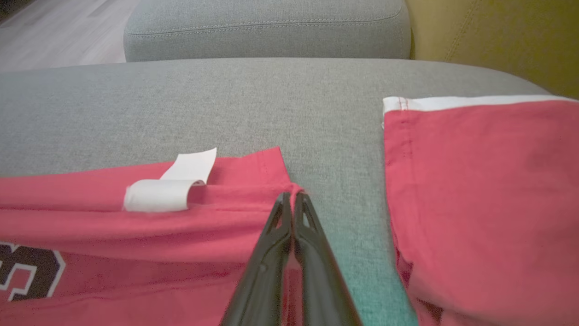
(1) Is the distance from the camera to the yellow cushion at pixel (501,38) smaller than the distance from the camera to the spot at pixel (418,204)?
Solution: no
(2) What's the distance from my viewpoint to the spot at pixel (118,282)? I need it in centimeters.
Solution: Close to 11.6 cm.
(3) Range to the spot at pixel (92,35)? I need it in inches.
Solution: I'd say 47.4 in.
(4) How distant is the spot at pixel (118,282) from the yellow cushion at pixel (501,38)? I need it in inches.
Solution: The distance is about 19.4 in.
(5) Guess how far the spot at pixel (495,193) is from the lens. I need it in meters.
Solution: Depth: 0.118 m.
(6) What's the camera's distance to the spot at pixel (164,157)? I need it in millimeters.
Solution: Roughly 172 mm.
